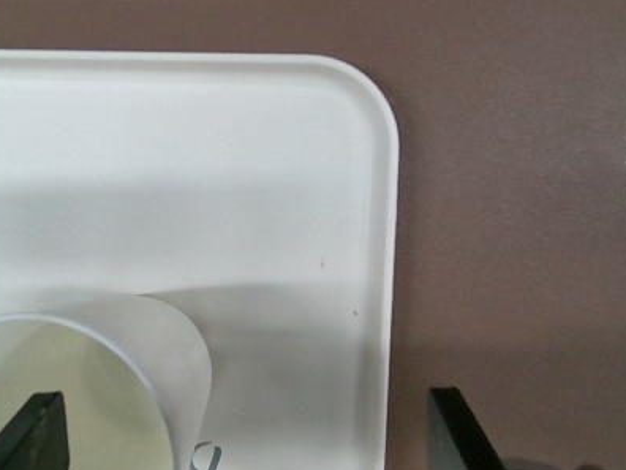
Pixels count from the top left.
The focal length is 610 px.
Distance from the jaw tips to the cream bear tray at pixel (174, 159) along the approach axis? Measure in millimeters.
81 millimeters.
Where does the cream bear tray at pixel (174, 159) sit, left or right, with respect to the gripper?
Left.
